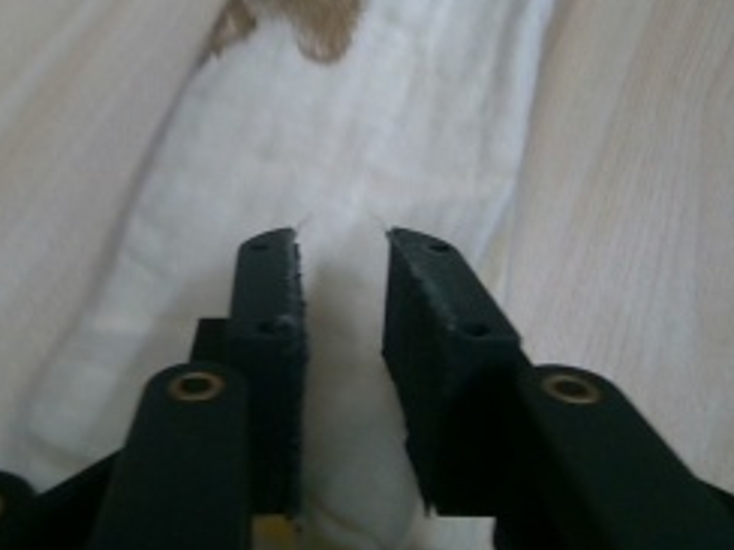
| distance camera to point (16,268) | 12.4cm |
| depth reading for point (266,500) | 7.8cm |
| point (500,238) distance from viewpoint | 14.2cm |
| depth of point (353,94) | 13.8cm |
